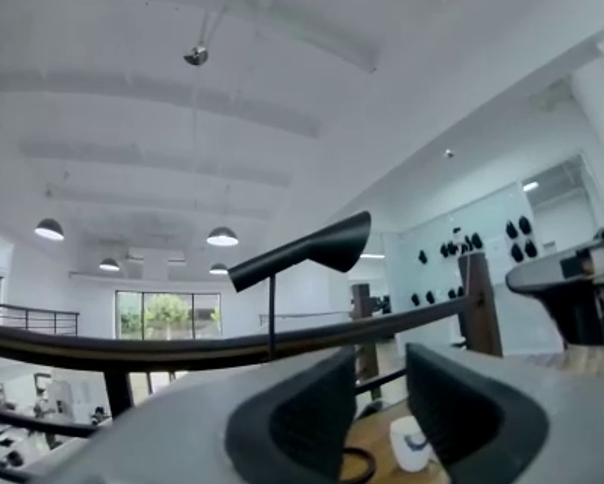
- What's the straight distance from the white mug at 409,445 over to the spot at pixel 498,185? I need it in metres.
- 3.82m
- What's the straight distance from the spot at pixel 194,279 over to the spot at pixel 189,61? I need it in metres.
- 7.00m
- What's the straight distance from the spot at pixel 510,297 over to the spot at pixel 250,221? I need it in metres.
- 6.30m
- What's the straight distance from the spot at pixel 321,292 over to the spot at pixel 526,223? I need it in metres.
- 3.55m
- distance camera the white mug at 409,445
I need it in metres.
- 0.33m
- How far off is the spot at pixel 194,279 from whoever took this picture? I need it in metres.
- 7.63m
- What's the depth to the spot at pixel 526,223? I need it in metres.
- 2.19m
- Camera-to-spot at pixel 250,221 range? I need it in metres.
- 6.63m
